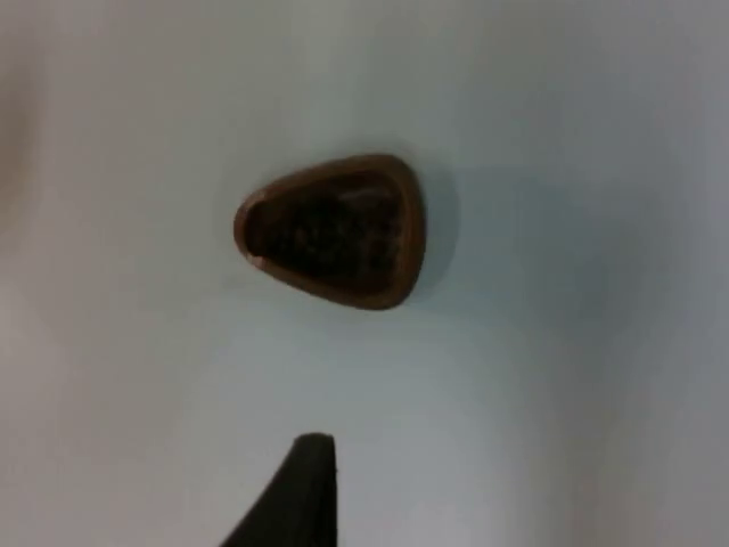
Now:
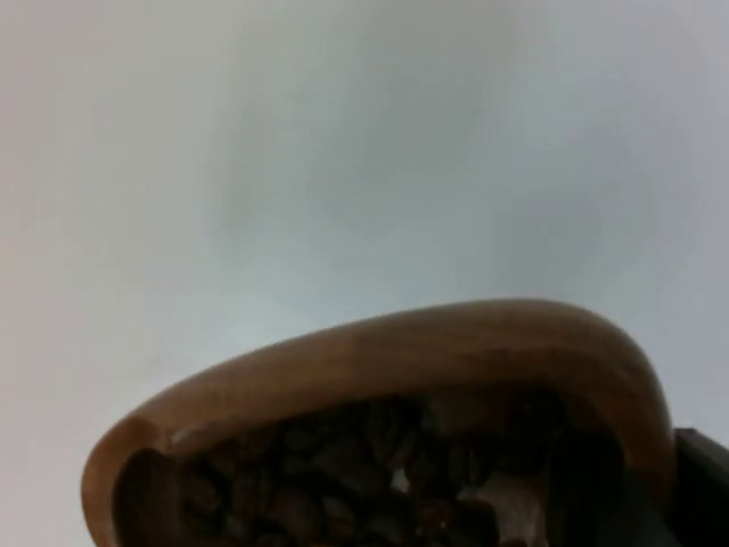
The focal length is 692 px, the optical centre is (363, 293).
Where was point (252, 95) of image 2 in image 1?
[298, 63]
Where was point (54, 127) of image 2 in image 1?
[147, 95]
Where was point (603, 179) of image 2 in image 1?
[588, 119]
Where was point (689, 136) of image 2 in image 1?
[663, 79]
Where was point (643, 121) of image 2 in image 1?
[621, 69]
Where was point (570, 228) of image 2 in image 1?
[561, 161]
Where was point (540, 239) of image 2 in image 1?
[536, 172]
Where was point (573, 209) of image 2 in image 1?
[563, 145]
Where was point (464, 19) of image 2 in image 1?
out of view
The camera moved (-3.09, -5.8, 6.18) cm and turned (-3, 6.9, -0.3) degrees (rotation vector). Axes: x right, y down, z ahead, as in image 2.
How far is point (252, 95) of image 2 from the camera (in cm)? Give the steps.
Match in image 1: (298, 63)
Lens distortion: small
Without the rotation = (298, 63) rotated by (3, -6.9, 0.3) degrees = (212, 17)
Disparity in y = 17 - 95 = -78 px
Pixels from centre = 17 - 293 = -276 px
Depth = (focal length * move down - pixels from centre * move ahead) / disparity = (692 * (-5.8) - (-276) * 6.18) / (-78) = (-4013.6 - (-1705.68)) / (-78) = -2307.92 / (-78) = 29.6 cm
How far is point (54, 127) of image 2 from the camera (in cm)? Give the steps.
Match in image 1: (147, 95)
Lens distortion: small
Without the rotation = (147, 95) rotated by (3, -6.9, 0.3) degrees = (48, 43)
Disparity in y = 43 - 127 = -84 px
Pixels from centre = 43 - 293 = -250 px
Depth = (focal length * move down - pixels from centre * move ahead) / disparity = (692 * (-5.8) - (-250) * 6.18) / (-84) = (-4013.6 - (-1545)) / (-84) = -2468.6 / (-84) = 29.4 cm
